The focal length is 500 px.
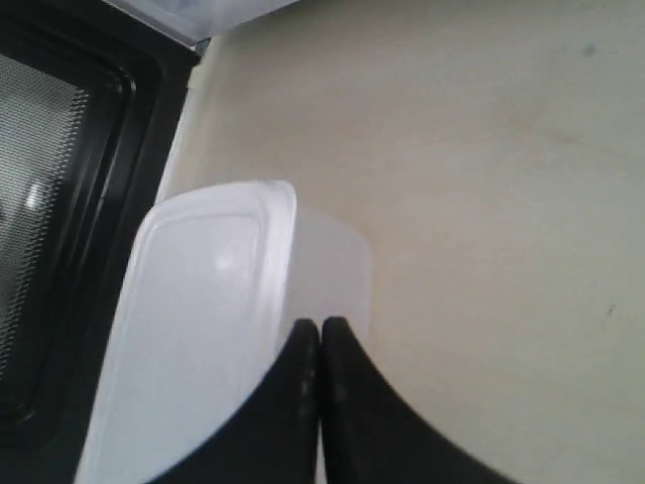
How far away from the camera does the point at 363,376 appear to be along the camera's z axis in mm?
88

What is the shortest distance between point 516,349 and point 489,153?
0.08 metres

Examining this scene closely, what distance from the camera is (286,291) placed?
0.564 feet

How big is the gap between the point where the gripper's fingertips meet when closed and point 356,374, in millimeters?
32

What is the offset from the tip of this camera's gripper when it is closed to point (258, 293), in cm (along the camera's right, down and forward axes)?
(-2.1, -0.7, 5.2)

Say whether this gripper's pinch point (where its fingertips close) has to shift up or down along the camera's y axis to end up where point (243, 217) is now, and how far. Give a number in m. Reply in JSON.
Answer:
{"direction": "up", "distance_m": 0.034}

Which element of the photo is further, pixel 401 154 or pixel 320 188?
pixel 320 188

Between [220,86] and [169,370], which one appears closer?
[169,370]

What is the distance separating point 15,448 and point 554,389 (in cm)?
35.3

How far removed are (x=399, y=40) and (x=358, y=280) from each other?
0.13 m

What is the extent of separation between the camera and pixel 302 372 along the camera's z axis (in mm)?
90

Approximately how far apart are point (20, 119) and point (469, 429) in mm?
343

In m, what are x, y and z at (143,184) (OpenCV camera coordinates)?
(-0.136, -0.029, 0.384)

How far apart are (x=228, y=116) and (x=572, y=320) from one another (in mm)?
287

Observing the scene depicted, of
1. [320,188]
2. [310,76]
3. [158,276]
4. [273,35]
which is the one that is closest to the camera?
[158,276]

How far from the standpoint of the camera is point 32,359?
0.35m

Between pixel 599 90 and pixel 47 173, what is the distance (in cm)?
34.4

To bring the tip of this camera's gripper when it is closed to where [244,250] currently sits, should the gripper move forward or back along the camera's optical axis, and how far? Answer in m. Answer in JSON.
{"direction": "forward", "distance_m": 0.064}

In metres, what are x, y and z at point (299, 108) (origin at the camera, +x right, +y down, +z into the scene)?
(-0.013, -0.071, 0.311)

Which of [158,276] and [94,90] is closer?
[158,276]

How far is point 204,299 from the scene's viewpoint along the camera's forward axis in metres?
0.20

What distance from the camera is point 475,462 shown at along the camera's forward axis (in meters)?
0.06

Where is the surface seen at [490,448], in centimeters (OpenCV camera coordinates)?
(5.6, 7.5, 16.6)

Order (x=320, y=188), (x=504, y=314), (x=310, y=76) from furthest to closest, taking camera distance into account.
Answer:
(x=310, y=76), (x=320, y=188), (x=504, y=314)

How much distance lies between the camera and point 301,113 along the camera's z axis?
0.31 m

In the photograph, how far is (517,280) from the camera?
0.18 m

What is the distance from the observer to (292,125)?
0.31m
